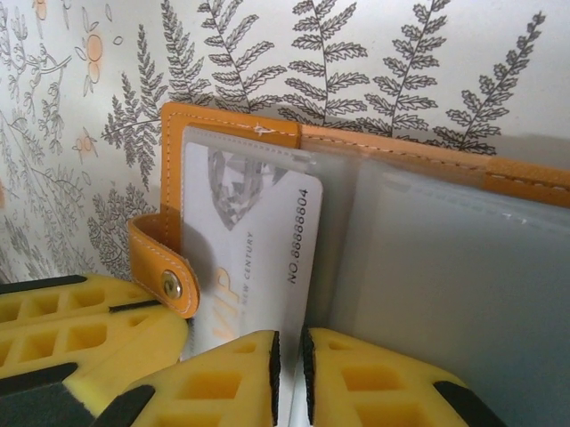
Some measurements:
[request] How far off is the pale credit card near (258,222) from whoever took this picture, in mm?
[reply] 92 mm
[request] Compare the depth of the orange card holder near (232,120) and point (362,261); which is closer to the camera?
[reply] Point (362,261)
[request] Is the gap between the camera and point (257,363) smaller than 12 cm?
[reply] Yes
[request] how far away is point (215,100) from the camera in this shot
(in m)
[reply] 0.111 m
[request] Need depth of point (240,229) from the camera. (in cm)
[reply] 9.8 cm
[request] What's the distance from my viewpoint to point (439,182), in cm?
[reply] 6.5 cm
